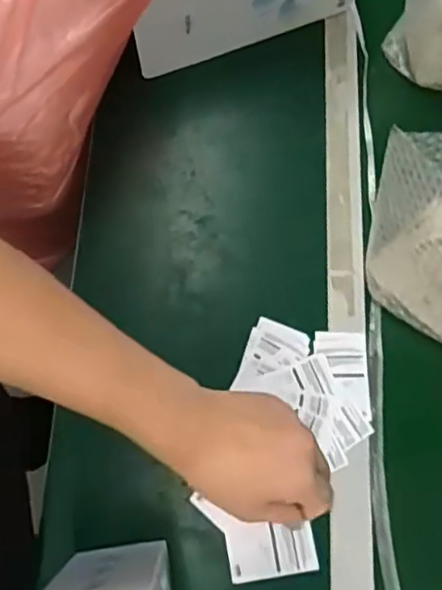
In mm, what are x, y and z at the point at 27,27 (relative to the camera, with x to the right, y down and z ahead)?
(-146, -202, 392)

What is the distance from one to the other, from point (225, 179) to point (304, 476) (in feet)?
1.173

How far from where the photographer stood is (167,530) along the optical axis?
61.9 centimetres

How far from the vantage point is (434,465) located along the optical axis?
0.833 metres

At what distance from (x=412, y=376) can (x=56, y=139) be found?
0.607 meters

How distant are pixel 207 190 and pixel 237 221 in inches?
2.11

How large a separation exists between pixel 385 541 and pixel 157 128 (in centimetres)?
53.9

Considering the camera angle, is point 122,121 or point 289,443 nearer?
point 289,443

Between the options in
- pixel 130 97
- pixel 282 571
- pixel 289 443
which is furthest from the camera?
pixel 130 97

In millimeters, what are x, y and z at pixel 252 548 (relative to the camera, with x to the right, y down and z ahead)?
(28, 245, 616)

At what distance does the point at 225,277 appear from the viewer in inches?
26.23

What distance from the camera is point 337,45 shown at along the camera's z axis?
71.0cm

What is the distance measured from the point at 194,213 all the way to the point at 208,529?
0.337m

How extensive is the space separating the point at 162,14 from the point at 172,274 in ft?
0.980

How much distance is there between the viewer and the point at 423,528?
82.0 cm

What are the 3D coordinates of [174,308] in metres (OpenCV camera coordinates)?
(-0.055, 0.011, 0.660)

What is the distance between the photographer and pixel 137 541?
614 mm

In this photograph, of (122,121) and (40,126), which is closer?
(40,126)

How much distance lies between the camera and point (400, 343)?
86.3 cm

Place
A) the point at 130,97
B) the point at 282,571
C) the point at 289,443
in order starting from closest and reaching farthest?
the point at 289,443, the point at 282,571, the point at 130,97

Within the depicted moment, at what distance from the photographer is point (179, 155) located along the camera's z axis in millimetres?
693

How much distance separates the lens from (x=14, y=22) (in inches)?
14.86
